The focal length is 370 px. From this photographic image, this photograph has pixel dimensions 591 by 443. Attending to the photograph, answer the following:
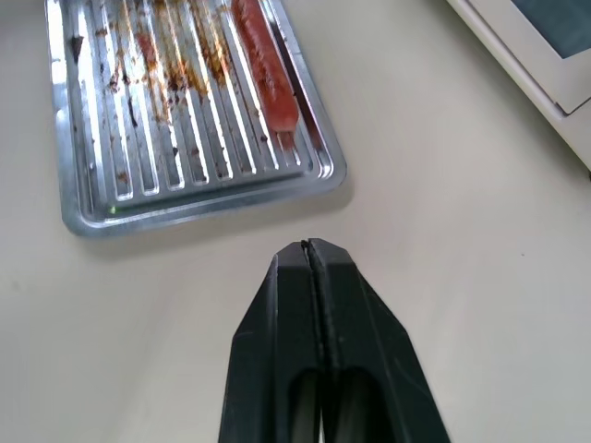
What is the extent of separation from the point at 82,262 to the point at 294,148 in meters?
0.128

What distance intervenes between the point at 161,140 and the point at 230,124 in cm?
4.0

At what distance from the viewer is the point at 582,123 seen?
208 millimetres

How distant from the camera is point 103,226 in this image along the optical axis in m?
0.179

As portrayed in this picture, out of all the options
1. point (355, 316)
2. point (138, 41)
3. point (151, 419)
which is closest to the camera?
point (355, 316)

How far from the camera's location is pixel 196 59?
225 mm

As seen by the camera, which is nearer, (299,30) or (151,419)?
(151,419)

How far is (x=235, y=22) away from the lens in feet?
0.777

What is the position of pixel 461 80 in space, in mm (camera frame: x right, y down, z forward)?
(123, -100, 258)

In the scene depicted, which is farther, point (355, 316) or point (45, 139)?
point (45, 139)

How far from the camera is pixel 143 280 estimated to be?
186mm

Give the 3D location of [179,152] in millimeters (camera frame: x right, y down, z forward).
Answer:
(-60, -38, 202)

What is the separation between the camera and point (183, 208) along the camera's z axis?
0.192m

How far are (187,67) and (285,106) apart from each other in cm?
6.7

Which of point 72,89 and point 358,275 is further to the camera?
point 72,89

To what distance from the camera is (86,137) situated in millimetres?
197

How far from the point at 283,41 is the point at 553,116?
0.565 feet

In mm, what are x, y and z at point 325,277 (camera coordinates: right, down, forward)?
(7, 11, 73)

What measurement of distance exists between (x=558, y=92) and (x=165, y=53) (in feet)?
0.768

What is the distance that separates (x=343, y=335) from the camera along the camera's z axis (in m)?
0.062

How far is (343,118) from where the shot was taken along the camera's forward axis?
236 mm

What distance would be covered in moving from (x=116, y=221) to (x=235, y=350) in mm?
144

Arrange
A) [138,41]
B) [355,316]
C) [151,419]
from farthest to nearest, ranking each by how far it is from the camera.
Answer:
1. [138,41]
2. [151,419]
3. [355,316]
